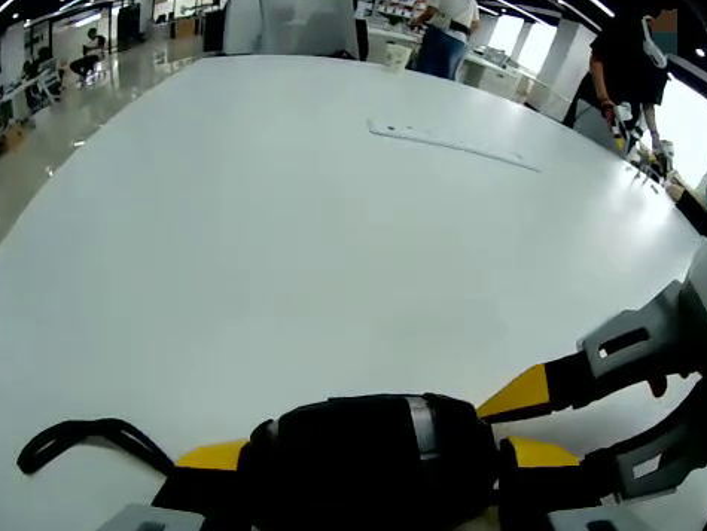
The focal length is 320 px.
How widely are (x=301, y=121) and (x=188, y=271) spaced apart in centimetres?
29.7

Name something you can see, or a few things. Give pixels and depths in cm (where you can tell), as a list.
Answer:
- tape measure [365, 479]: 6.3 cm
- black strap [82, 435]

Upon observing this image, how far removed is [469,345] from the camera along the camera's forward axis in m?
0.199

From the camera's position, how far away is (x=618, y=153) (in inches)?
38.99

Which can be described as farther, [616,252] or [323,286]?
[616,252]

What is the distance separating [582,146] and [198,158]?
112.3cm

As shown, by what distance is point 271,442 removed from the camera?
0.076 meters

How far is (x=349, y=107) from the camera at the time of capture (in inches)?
19.11

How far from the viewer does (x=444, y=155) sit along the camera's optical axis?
41.2cm

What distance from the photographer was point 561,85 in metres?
3.782

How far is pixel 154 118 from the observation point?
0.405 meters

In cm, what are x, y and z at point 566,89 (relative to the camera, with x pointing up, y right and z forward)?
(306.3, 336.5, 373.4)

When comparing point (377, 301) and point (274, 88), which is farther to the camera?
point (274, 88)

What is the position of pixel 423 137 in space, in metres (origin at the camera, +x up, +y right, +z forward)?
(0.195, 0.100, 0.440)

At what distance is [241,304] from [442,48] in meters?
2.570

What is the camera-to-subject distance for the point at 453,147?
44.3 cm

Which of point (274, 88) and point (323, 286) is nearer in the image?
point (323, 286)

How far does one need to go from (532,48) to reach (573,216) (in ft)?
19.529
